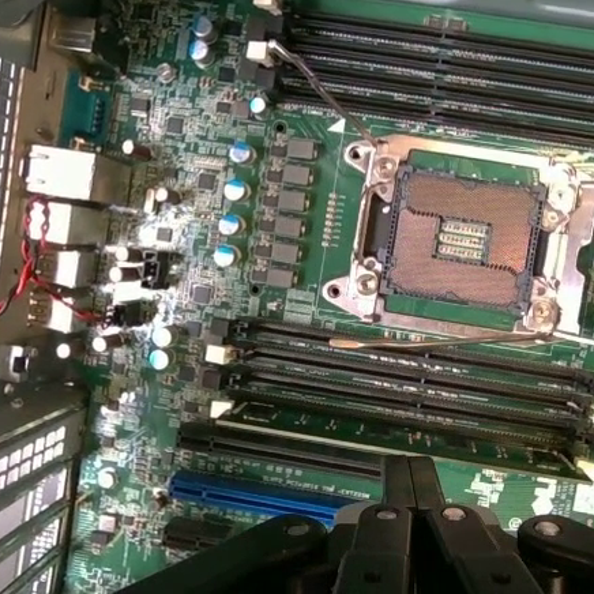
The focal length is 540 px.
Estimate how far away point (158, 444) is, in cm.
22.3
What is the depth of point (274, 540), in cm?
9.4
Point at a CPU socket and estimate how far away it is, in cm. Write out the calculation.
Location: (443, 236)
Edge pixels: (357, 224), (575, 259)
Apparent size = sqrt((575 - 357)**2 + (259 - 224)**2) = 221 px
Actual size ~ 8.5 cm
Depth = focal length * actual size / apparent size = 540 * 8.5 / 221 = 20.8 cm
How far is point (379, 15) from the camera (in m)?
0.214
